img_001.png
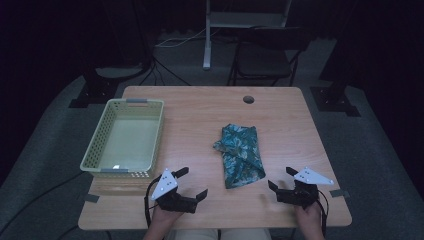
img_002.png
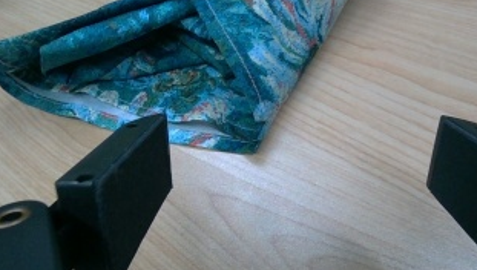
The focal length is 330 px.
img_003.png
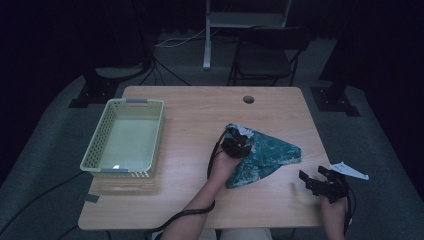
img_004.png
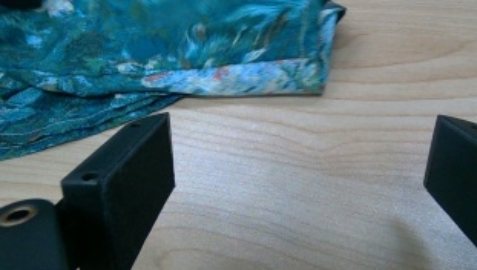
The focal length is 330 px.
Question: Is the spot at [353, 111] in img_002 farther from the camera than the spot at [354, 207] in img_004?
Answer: Yes.

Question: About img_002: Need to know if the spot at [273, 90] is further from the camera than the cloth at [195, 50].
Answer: No.

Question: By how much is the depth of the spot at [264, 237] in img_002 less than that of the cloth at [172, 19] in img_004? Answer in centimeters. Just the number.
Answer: 5.5

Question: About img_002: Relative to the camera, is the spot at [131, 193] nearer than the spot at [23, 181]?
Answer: Yes.

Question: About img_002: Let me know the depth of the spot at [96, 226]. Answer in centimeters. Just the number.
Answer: 6.6

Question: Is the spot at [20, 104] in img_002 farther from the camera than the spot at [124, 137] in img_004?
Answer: Yes.

